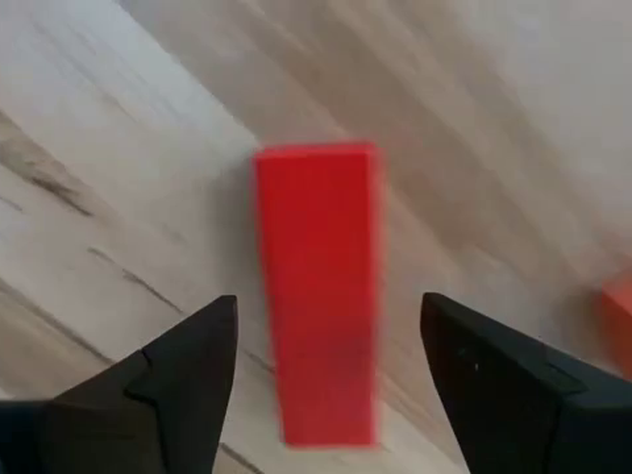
> Tell me the sideways distance I'd have to cover to line up with the red block at 316,178.
Left by 0.2 inches
